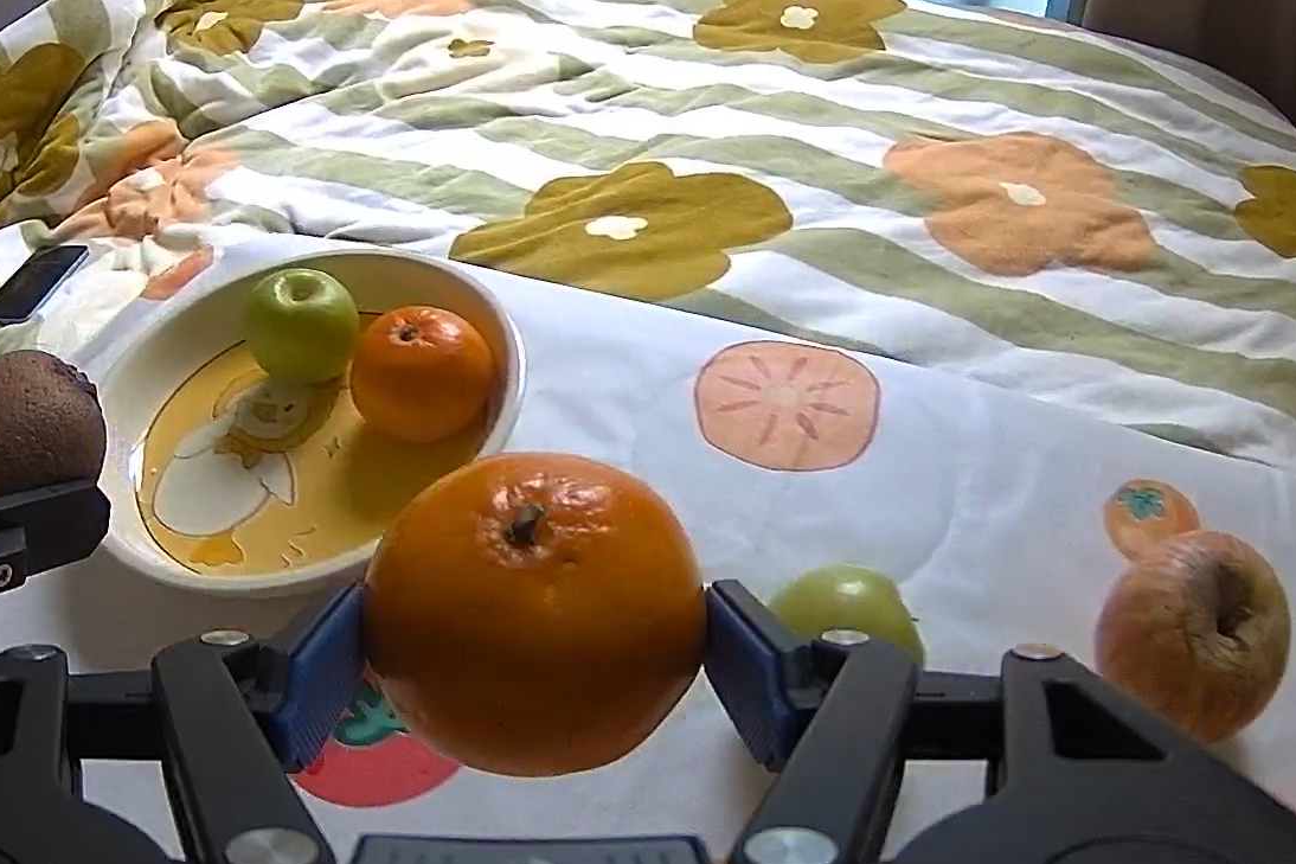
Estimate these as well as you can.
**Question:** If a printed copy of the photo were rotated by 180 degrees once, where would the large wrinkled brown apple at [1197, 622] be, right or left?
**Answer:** Left

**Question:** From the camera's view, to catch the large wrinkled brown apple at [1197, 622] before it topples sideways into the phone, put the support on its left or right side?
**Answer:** Left

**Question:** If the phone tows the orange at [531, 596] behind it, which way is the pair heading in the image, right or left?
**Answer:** Left

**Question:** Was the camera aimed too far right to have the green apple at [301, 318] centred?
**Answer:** Yes

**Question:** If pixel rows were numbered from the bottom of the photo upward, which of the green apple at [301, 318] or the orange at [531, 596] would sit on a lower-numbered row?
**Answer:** The orange

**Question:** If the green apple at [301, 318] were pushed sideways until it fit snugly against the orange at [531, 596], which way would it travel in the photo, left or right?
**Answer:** Right

